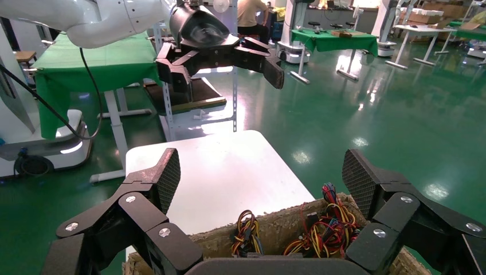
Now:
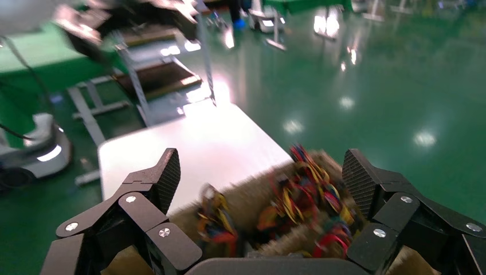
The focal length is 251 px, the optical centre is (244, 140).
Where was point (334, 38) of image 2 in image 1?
[356, 78]
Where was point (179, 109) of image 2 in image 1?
[201, 125]
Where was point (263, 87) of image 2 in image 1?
[281, 115]
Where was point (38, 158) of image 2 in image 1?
[60, 151]
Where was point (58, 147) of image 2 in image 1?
[80, 142]
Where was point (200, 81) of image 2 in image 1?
[225, 101]
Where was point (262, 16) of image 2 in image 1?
[289, 47]
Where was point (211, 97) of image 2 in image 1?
[233, 119]
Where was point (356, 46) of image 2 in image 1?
[376, 89]
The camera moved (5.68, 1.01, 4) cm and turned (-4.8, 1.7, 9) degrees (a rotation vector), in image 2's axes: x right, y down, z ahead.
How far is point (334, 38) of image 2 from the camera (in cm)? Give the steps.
Same point in image 1: (356, 78)
Lens distortion: small
With the camera's turn undone = (356, 78) rotated by (4.8, -1.7, -9) degrees = (337, 40)
Shift in x = 337 - 334 = 3 px, too small to triangulate
Estimated depth ≈ 359.4 cm
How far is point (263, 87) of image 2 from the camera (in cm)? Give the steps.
Same point in image 1: (281, 115)
Lens distortion: small
With the camera's turn undone = (281, 115) rotated by (4.8, -1.7, -9) degrees = (268, 89)
Shift in x = 268 - 263 = 5 px, too small to triangulate
Estimated depth ≈ 262.0 cm
